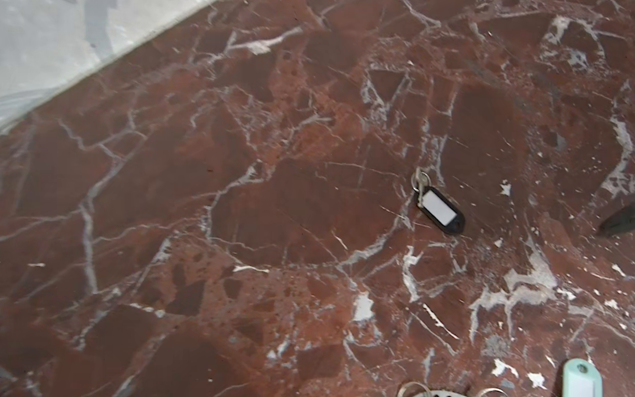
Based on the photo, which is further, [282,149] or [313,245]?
[282,149]

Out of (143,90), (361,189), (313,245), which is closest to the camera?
(313,245)

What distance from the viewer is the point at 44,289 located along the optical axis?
0.285m

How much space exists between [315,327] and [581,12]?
0.452m

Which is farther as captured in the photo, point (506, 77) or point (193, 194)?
point (506, 77)

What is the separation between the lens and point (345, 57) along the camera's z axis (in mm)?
387

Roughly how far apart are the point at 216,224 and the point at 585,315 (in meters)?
0.291

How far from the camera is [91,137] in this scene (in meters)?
0.361

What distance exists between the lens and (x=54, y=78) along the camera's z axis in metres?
0.425

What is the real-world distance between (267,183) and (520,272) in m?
0.218

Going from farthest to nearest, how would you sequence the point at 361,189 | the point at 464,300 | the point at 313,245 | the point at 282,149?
the point at 282,149
the point at 361,189
the point at 313,245
the point at 464,300

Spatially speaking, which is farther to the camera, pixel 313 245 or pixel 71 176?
pixel 71 176

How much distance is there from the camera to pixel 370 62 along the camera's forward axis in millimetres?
380

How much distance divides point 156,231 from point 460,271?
0.809 ft

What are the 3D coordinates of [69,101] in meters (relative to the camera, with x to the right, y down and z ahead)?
(-0.247, -0.089, 0.389)

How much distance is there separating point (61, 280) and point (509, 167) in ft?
1.241

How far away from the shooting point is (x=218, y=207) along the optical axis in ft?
1.004

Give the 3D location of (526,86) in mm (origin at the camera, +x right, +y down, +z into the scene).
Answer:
(215, -106, 343)

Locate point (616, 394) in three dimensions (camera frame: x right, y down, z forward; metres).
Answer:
(0.197, 0.120, 0.200)

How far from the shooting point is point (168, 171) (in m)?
0.331

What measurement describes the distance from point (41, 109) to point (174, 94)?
0.131m

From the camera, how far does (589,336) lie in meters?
0.220

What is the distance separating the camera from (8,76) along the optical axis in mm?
399
